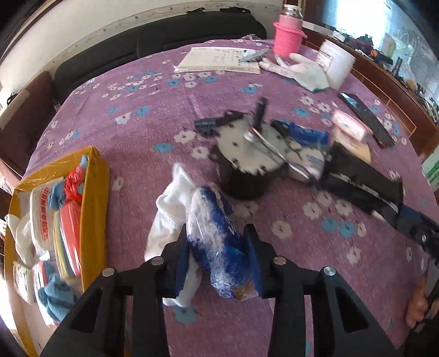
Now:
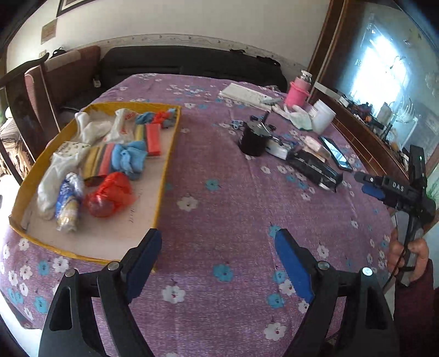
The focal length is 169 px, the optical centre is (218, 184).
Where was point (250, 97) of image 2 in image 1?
[223, 59]
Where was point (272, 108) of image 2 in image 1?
[260, 65]
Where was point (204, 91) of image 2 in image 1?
[152, 75]
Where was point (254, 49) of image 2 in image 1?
[215, 3]
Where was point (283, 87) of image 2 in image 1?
[262, 34]
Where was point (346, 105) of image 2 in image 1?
[342, 39]
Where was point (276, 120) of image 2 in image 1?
[274, 85]
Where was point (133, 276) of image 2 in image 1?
on the gripper
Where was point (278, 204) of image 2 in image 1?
hidden
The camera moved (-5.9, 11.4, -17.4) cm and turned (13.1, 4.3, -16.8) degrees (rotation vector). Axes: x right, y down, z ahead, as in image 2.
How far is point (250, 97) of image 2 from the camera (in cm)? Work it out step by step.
Same point in image 1: (223, 59)
Lens distortion: too large to triangulate
Estimated depth ≈ 58.2 cm
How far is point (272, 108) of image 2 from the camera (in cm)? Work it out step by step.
Same point in image 1: (260, 65)
Lens distortion: too large to triangulate
Estimated depth ≈ 54.0 cm
